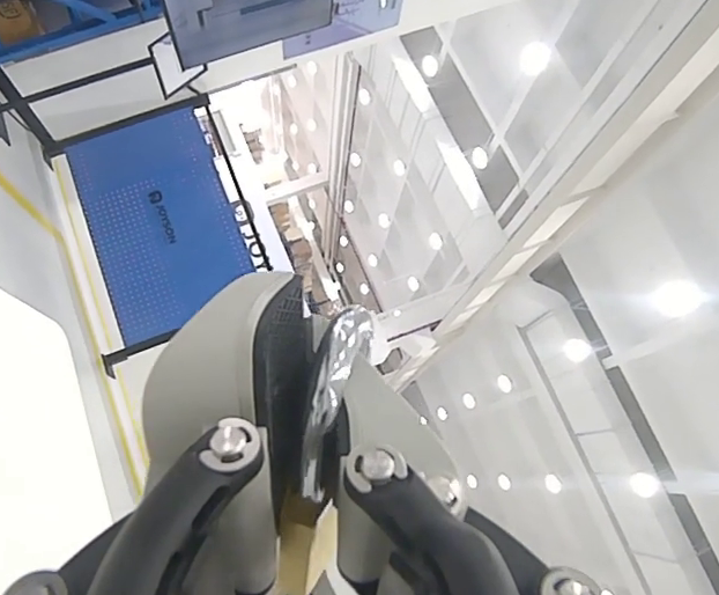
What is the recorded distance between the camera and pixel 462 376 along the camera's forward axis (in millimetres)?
8869

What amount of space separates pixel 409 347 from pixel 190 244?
508.3 cm

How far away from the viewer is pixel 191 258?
3627mm

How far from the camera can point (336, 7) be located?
12.105 feet

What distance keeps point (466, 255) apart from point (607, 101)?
2.397 metres

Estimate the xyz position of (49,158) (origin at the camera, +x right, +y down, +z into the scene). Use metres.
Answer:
(-2.146, -0.971, 3.694)

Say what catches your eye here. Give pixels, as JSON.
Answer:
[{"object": "brass lock", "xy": [309, 545]}]

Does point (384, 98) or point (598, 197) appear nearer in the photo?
point (598, 197)

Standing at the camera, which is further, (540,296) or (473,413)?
(473,413)

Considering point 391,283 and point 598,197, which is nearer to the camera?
point 598,197

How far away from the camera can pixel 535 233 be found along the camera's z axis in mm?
6503

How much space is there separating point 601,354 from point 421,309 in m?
2.404

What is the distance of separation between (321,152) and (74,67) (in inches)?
187.72

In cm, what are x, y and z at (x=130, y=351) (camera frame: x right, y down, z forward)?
(-145.9, 33.9, 340.3)

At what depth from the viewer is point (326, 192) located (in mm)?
7996

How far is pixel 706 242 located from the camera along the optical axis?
588.0 cm

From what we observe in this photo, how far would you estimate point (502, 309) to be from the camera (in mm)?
8028

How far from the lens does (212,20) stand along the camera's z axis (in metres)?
2.587
